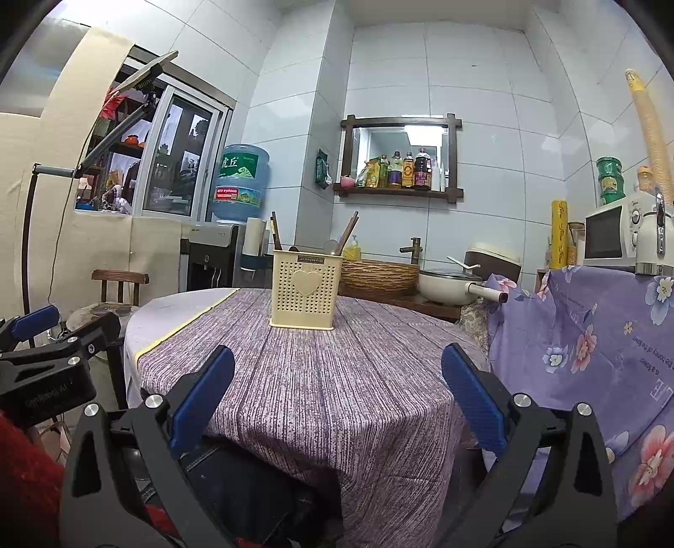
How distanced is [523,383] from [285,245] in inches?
47.93

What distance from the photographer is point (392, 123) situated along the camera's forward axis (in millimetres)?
1415

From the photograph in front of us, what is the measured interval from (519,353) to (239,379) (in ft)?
2.947

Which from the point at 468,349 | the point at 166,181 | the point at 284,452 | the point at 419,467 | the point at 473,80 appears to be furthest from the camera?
the point at 473,80

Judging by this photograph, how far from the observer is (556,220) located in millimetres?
958

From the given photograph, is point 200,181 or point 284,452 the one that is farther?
point 200,181

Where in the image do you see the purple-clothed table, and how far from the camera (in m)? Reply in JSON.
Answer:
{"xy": [329, 380], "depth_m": 0.314}

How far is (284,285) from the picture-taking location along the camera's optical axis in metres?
0.506

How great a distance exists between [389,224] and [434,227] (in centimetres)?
26.4

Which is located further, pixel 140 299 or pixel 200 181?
pixel 200 181

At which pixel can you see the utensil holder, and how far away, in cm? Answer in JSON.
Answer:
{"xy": [304, 288], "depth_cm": 51.4}

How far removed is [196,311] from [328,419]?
0.430 metres

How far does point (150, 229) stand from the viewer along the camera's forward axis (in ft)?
3.162

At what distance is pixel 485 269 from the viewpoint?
1051 millimetres

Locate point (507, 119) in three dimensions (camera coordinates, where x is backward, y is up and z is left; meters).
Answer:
(-1.154, 0.961, -1.067)

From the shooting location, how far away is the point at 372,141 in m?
1.507

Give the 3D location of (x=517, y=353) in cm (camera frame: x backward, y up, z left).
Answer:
(-72.2, -28.7, -63.6)

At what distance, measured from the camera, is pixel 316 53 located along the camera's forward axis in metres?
1.201

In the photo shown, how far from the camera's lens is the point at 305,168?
1.254 m
